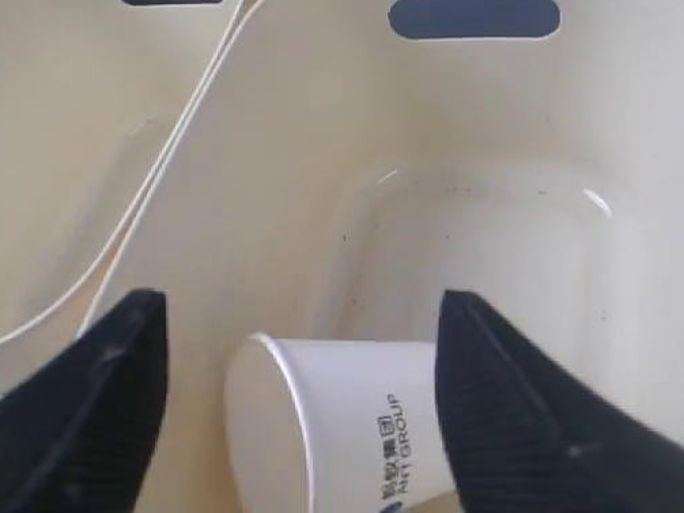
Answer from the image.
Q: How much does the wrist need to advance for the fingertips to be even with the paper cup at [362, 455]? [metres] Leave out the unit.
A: 0.061
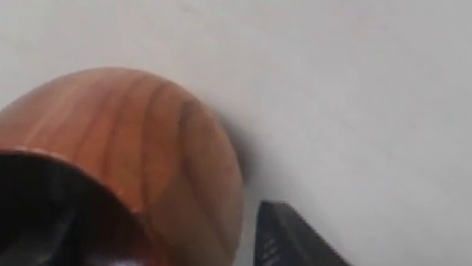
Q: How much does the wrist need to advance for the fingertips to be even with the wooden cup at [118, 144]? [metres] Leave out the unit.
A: 0.007
